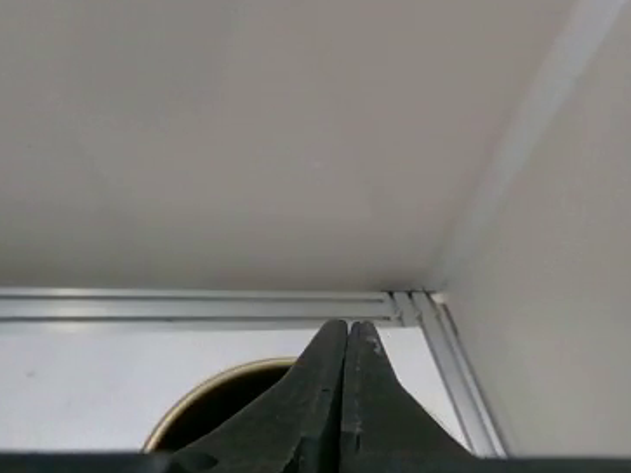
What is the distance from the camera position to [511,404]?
789 mm

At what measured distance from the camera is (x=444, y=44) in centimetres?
67.5

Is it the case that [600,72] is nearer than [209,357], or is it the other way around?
[600,72]

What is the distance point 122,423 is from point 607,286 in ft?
1.625

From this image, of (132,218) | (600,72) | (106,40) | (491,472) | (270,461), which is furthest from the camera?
(132,218)

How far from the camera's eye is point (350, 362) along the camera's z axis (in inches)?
4.54

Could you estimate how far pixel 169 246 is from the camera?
0.793 m

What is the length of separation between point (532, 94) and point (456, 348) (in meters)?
0.335

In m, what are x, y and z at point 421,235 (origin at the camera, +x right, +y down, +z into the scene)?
(0.139, -0.001, 0.884)

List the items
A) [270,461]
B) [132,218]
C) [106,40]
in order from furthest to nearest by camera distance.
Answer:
[132,218] > [106,40] > [270,461]

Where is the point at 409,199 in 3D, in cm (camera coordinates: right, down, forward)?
(11.5, -4.5, 83.0)

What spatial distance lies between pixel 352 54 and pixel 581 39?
246mm

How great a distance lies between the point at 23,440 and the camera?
637 millimetres

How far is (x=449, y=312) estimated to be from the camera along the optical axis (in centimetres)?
92.3

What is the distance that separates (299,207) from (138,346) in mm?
234

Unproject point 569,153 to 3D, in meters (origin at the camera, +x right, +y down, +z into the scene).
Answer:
(0.276, -0.090, 0.722)

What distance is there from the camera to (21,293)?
765 millimetres

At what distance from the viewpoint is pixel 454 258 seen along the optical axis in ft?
2.997

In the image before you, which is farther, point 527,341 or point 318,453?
point 527,341

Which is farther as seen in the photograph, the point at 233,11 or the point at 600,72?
the point at 600,72

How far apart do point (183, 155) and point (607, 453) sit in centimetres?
51.6

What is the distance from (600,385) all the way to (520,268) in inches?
7.01

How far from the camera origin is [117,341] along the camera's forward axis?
0.738 m
